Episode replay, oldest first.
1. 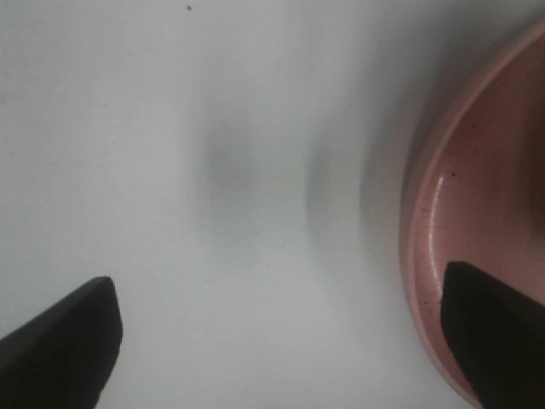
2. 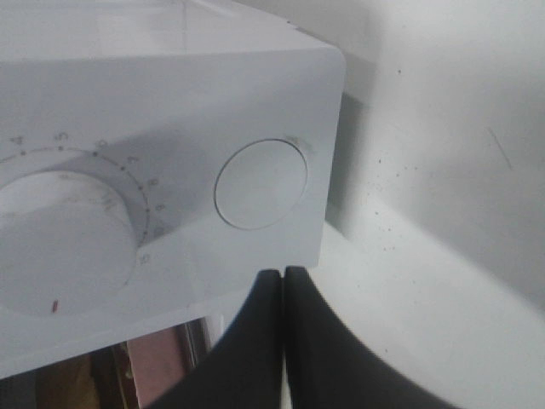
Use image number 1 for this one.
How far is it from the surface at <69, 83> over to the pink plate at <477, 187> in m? Approximately 0.187 m.
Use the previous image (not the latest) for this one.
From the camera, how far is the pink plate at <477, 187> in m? The depth is 0.199 m.
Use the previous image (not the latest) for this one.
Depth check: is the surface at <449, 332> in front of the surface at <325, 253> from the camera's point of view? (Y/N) Y
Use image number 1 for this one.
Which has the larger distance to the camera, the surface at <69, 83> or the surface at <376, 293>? The farther one is the surface at <376, 293>.
